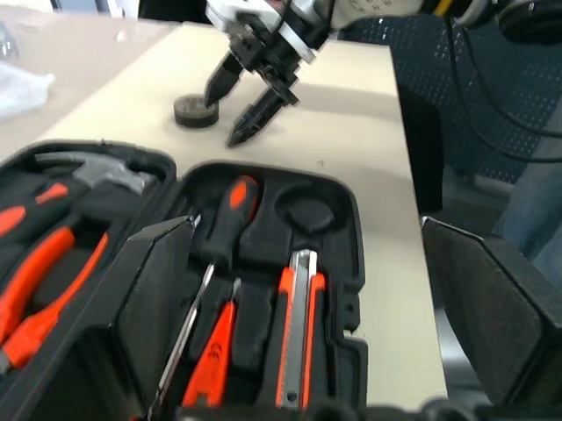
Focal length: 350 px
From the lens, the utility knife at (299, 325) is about 20 cm away.
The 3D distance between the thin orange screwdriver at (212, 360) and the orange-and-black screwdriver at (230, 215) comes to 10 cm.
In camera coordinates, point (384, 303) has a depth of 24 cm.
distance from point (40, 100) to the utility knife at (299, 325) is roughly 39 cm
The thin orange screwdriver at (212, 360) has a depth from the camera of 18 cm.
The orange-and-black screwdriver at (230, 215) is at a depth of 25 cm.
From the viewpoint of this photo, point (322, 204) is 28 cm away.
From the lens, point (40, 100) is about 39 cm away.
